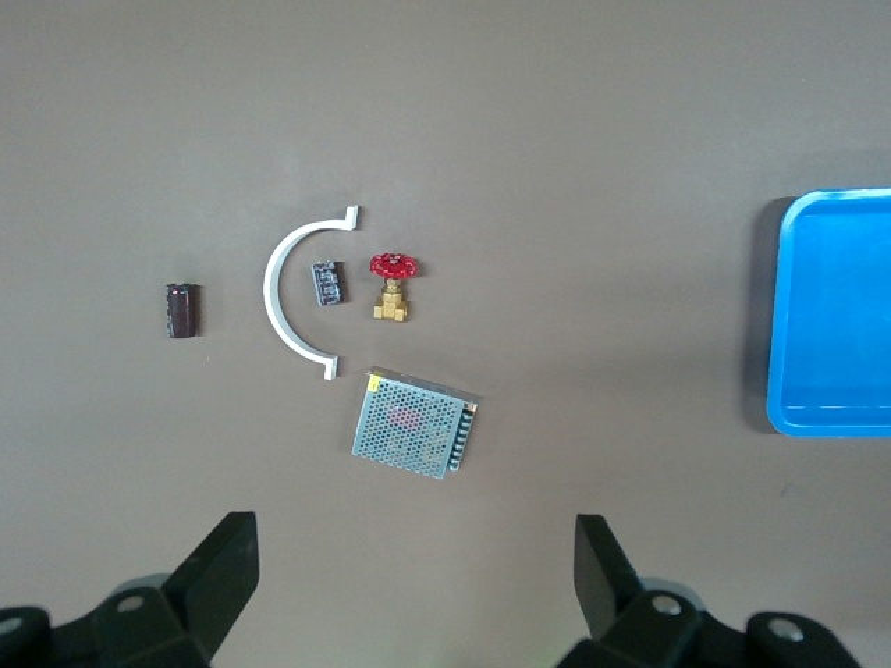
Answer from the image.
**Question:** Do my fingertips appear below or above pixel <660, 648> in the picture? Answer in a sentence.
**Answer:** The fingertips appear above pixel <660, 648> in the picture.

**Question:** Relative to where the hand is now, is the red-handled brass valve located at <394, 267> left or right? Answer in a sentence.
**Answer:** The lateral correction needed for the red-handled brass valve located at <394, 267> is to the left.

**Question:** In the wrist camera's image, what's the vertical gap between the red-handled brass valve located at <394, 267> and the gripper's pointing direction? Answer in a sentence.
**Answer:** In the gripper's frame, the red-handled brass valve located at <394, 267>'s up/down displacement from the approach line is 10.2 cm up.

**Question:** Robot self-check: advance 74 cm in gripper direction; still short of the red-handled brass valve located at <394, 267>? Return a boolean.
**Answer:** false

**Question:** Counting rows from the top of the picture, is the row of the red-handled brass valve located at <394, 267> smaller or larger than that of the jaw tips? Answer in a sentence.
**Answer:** The row number is smaller for the red-handled brass valve located at <394, 267>.

